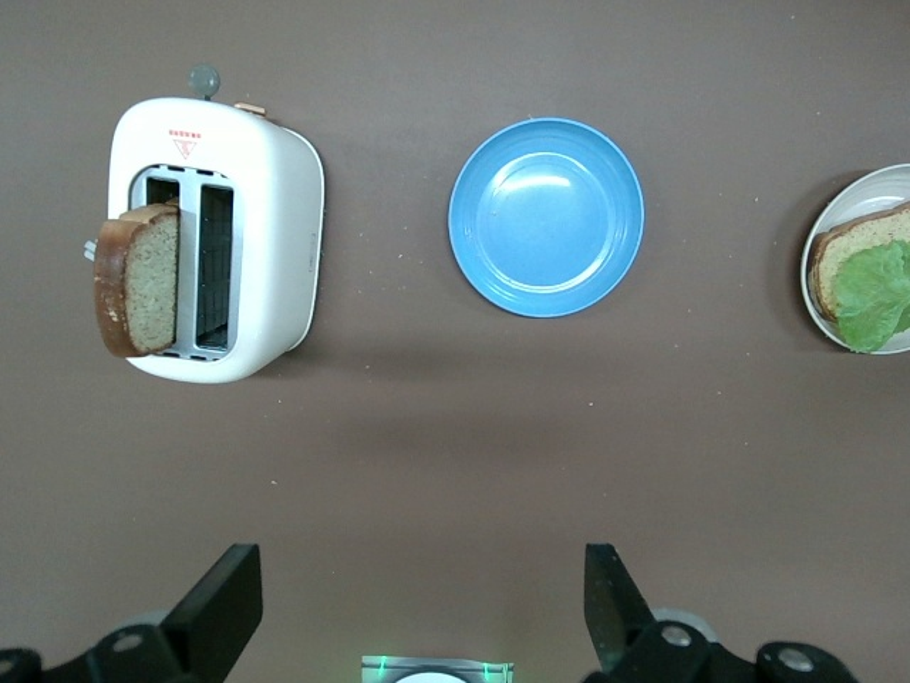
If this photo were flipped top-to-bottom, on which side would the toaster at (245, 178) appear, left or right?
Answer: Left
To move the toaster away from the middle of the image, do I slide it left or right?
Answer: Left
